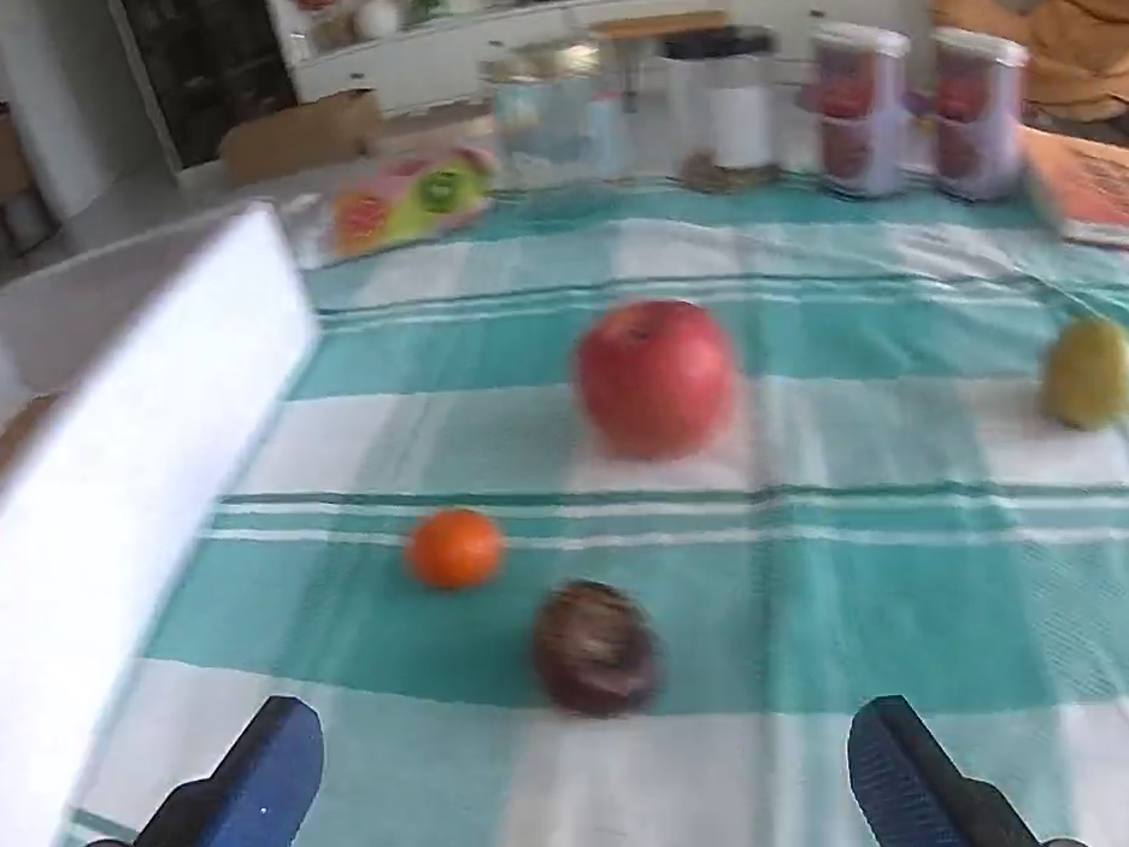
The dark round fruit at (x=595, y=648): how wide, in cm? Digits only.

3.8

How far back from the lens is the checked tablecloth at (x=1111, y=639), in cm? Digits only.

20.6

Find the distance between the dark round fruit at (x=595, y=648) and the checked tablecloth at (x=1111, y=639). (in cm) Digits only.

18.0

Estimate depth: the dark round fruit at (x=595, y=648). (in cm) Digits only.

22.1

